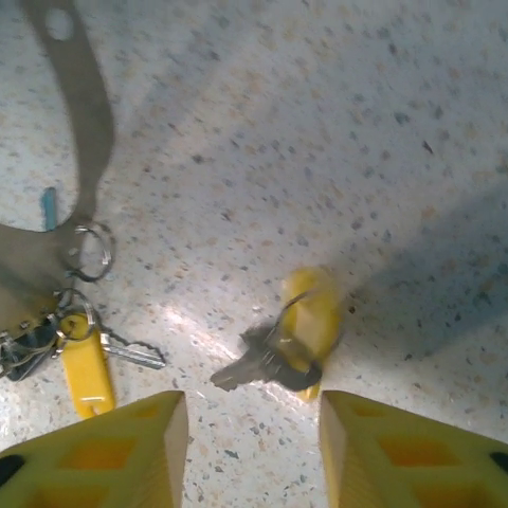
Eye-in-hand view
**Question:** If the single yellow key at (304,328) drifted to the left in the image, would it gain clearance from the yellow tag at (87,370)?
**Answer:** no

**Question:** If the yellow tag at (87,370) and the single yellow key at (304,328) were accidentally swapped, on which side of the yellow tag at (87,370) would the single yellow key at (304,328) then be, right or left?
**Answer:** left

